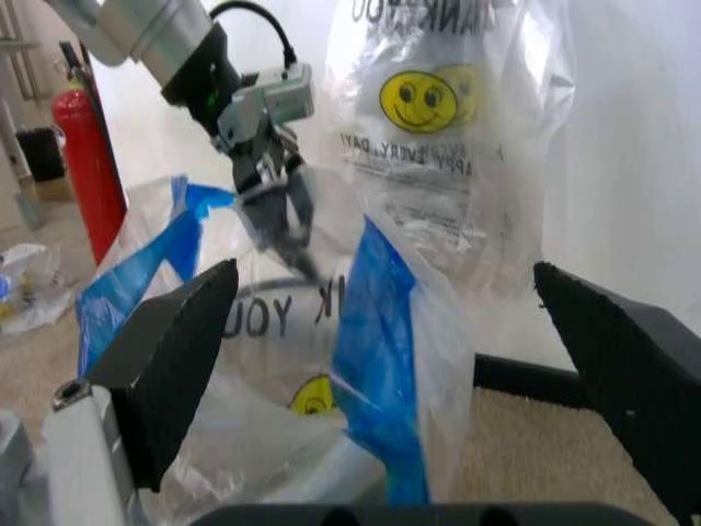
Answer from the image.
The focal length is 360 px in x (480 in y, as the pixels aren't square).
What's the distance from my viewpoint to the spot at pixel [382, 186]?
52.5 centimetres
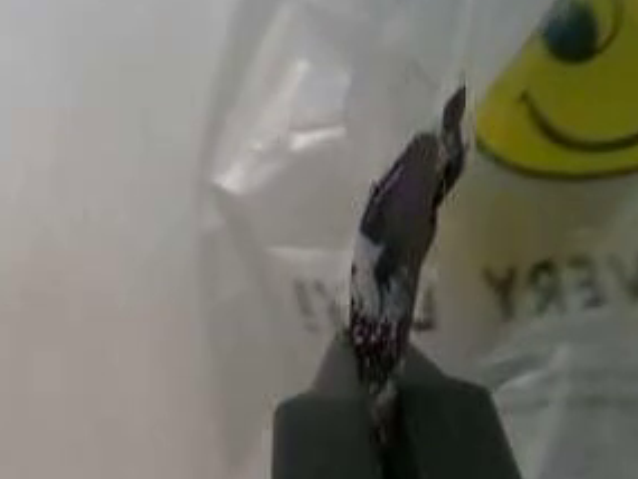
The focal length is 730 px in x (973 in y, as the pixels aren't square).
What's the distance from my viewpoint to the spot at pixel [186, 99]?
52.8 centimetres
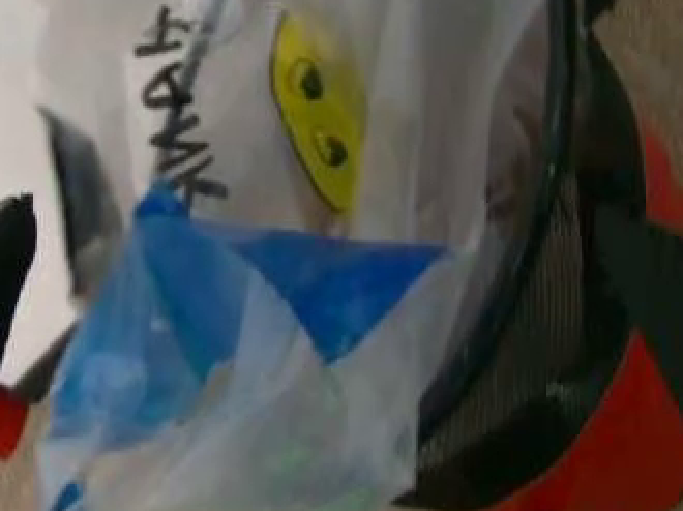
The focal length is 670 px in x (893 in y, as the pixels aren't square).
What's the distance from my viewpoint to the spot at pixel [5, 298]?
10.3 centimetres
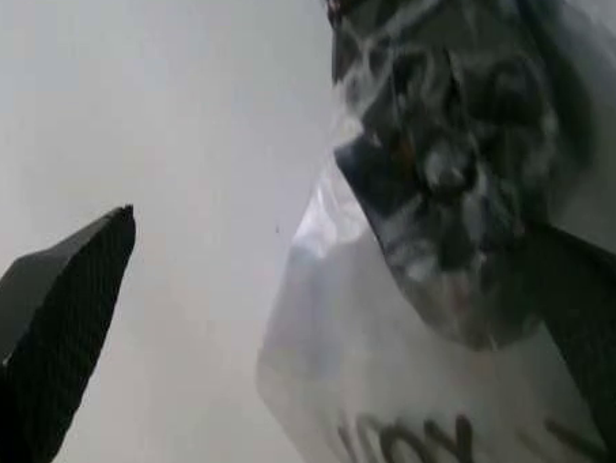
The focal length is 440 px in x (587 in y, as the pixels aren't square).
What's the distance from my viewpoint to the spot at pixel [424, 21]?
12.8 centimetres
